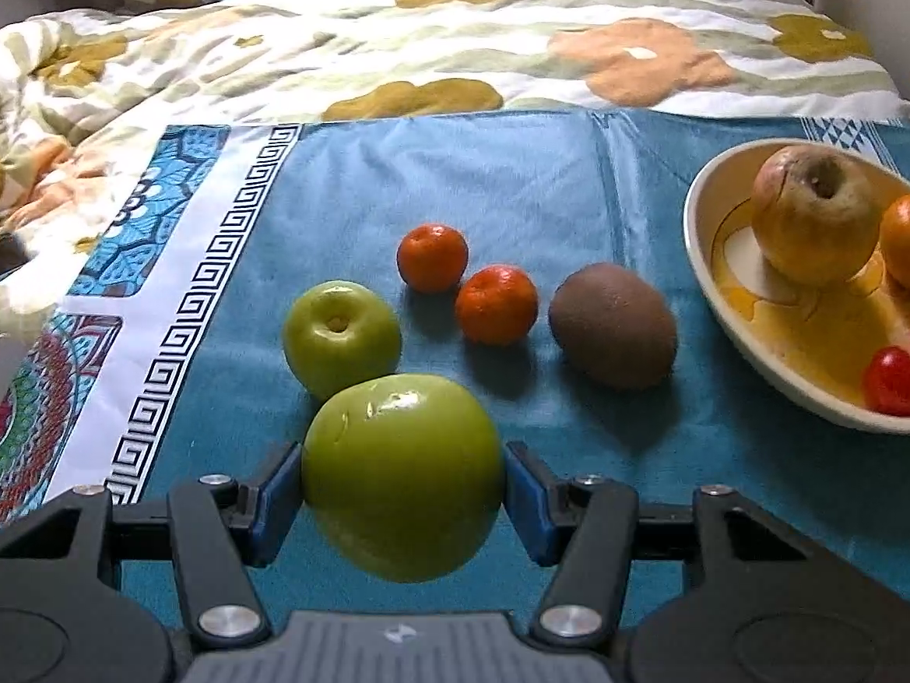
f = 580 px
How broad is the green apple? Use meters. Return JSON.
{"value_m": 0.045}

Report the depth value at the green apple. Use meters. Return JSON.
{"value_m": 0.117}

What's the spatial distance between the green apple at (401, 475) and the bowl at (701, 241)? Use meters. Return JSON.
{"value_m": 0.228}

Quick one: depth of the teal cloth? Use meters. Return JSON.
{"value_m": 0.333}

